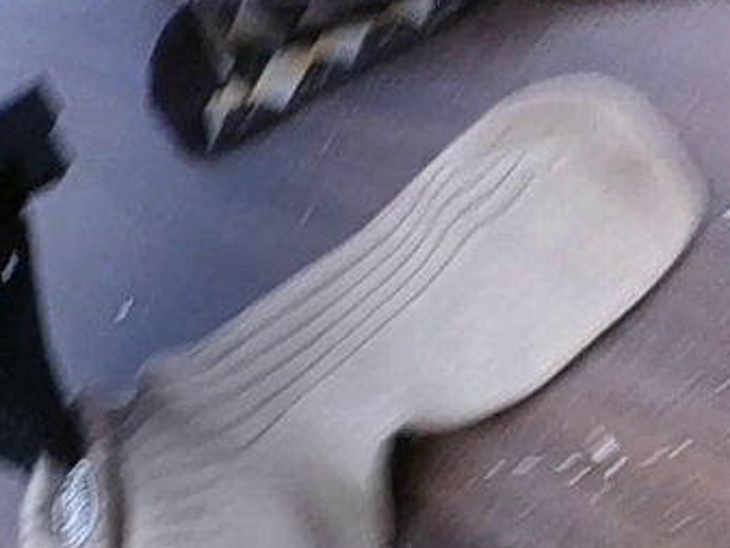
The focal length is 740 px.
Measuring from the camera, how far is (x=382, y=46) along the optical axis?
266 mm

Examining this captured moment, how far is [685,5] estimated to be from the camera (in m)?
0.222

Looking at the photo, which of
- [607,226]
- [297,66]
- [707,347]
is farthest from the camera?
[297,66]

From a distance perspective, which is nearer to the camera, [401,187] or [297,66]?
[401,187]

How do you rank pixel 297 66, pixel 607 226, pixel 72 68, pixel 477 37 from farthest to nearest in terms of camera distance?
1. pixel 72 68
2. pixel 297 66
3. pixel 477 37
4. pixel 607 226

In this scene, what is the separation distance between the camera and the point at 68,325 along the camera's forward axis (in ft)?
0.862

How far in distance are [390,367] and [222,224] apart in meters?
0.095

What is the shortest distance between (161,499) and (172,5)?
0.292 metres

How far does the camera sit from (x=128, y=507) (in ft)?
0.654

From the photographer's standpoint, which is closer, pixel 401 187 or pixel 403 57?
pixel 401 187

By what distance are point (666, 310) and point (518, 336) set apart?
37 millimetres

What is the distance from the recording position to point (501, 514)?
158mm

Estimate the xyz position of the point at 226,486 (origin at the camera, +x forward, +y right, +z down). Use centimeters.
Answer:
(19.1, -3.8, 5.7)

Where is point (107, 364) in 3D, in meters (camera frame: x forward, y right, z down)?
(0.241, -0.088, 0.031)

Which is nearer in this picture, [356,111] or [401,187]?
[401,187]

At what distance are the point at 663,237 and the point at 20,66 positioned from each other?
0.433 meters

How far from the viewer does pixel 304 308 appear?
8.41 inches

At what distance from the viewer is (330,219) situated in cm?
23.4

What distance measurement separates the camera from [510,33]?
250 mm

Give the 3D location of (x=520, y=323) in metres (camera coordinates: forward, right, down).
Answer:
(0.183, 0.039, 0.013)

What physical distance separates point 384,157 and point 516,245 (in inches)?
2.47

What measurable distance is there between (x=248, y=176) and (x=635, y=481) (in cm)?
17.5

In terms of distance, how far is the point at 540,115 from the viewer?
220mm
